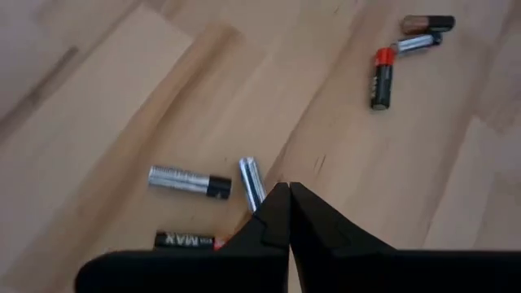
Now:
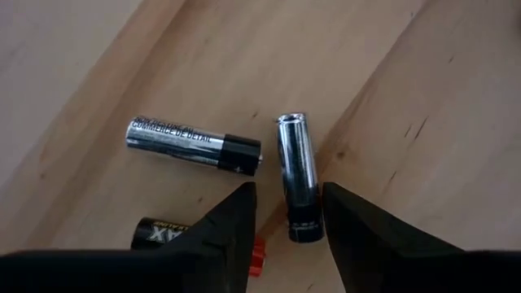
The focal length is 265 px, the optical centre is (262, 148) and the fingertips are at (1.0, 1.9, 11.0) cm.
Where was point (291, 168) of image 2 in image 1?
[250, 191]
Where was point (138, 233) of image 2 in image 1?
[159, 239]
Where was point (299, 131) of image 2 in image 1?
[252, 168]
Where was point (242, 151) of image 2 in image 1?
[221, 186]
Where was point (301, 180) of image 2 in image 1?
[257, 197]
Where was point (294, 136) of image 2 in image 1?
[249, 171]
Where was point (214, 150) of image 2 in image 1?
[204, 184]
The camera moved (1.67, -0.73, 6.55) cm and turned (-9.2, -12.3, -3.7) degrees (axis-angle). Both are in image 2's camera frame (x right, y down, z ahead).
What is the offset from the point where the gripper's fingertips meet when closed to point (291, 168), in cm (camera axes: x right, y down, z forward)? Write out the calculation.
Match in image 1: (250, 191)
Lens distortion: small
Without the rotation = (250, 191) rotated by (9.2, 12.3, 3.7) degrees = (306, 149)
Parallax in y = 149 - 168 = -19 px
Pixels from centre = 149 - 148 = 1 px
Depth = (focal length · move down - pixels from centre · move ahead) / parallax = (265 · (-0.73) - 1 · 6.55) / (-19) = (-193.45 - 6.55) / (-19) = -200 / (-19) = 10.5 cm
Right of the camera = (x - centre x) · depth / focal length = (291 - 262) · 10.5 / 265 = 1.1 cm
Down from the camera = (y - centre y) · depth / focal length = (168 - 148) · 10.5 / 265 = 0.8 cm
Offset = (right, down, depth) - fingertips = (1.1, 0.8, 10.5) - (1.0, 1.9, 11.0) = (0.1, -1.1, -0.5) cm
Between the fingers? maybe
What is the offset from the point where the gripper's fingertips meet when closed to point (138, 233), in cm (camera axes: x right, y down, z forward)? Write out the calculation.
Match in image 1: (159, 239)
Lens distortion: small
Without the rotation = (159, 239) rotated by (9.2, 12.3, 3.7) degrees = (219, 185)
Parallax in x = 219 - 138 = 81 px
Pixels from centre = 219 - 262 = -43 px
Depth = (focal length · move right - pixels from centre · move ahead) / parallax = (265 · 1.67 - (-43) · 6.55) / 81 = (442.55 - (-281.65)) / 81 = 724.2 / 81 = 8.9 cm
Right of the camera = (x - centre x) · depth / focal length = (138 - 262) · 8.9 / 265 = -4.2 cm
Down from the camera = (y - centre y) · depth / focal length = (233 - 148) · 8.9 / 265 = 2.9 cm
Offset = (right, down, depth) - fingertips = (-4.2, 2.9, 8.9) - (1.0, 1.9, 11.0) = (-5.2, 1.0, -2.1) cm
Between the fingers? no
